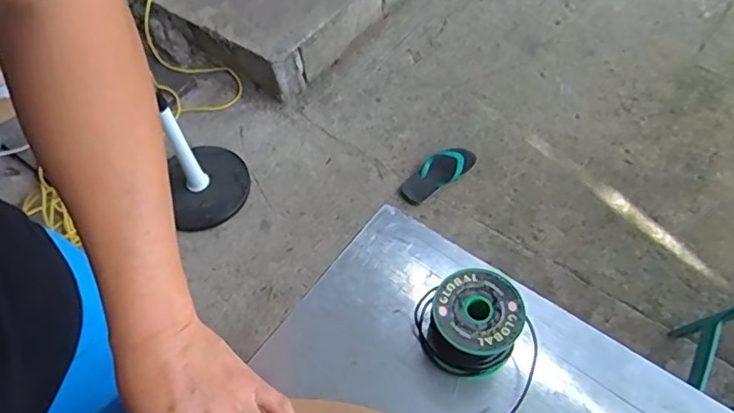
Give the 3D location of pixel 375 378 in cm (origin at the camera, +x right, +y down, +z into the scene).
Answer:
(0.7, 14.6, 46.7)

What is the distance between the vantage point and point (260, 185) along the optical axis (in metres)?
1.498

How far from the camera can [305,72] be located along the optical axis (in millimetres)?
1660

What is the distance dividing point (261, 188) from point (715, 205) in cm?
118.8

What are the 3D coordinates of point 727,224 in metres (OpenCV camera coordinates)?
(0.912, 0.047, 1.415)

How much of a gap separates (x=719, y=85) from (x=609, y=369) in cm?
155.9

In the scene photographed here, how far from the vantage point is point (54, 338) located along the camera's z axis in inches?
18.55

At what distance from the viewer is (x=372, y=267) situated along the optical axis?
1.734ft

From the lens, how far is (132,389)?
14.78 inches

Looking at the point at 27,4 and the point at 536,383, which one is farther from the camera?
the point at 536,383

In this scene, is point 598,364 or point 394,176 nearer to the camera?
point 598,364

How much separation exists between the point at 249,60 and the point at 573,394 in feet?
4.565

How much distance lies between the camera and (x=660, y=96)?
168.9 cm

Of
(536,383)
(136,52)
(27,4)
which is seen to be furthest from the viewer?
(536,383)

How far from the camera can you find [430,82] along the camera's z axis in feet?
5.655

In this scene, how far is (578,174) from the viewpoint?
1480mm

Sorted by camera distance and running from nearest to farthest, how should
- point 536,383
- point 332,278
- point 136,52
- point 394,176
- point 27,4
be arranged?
point 27,4 < point 136,52 < point 536,383 < point 332,278 < point 394,176

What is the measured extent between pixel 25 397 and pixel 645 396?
0.513 m

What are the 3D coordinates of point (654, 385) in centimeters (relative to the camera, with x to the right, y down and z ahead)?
(23.7, 14.7, 45.8)

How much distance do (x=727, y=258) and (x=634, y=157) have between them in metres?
0.342

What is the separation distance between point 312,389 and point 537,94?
1.431 meters

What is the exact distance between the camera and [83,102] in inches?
12.70

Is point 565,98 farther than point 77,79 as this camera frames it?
Yes
